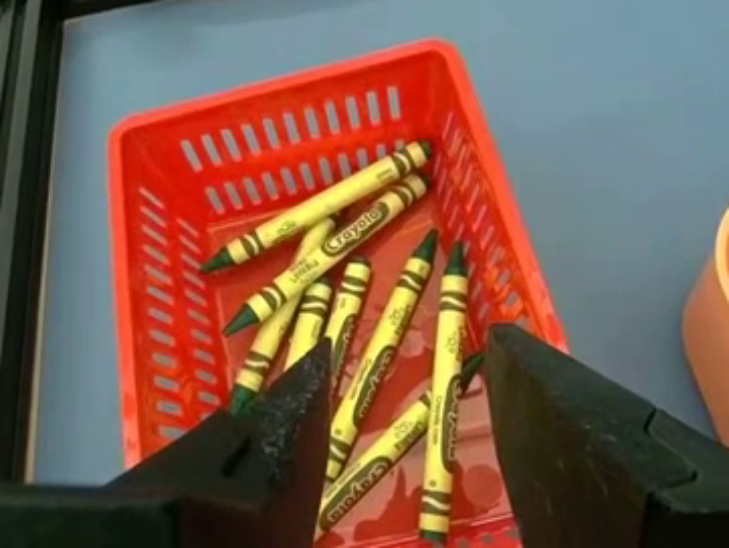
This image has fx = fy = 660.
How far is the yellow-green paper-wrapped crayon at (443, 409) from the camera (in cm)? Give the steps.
Actual size ~ 9.2 cm
Edges: (432, 540), (459, 244)
Apparent size = sqrt((459 - 432)**2 + (540 - 244)**2) = 297 px
Distance = focal length * actual size / apparent size = 660 * 9.2 / 297 = 20.4 cm
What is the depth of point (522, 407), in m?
0.087
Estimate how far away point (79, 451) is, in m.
0.229
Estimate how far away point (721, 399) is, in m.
0.184
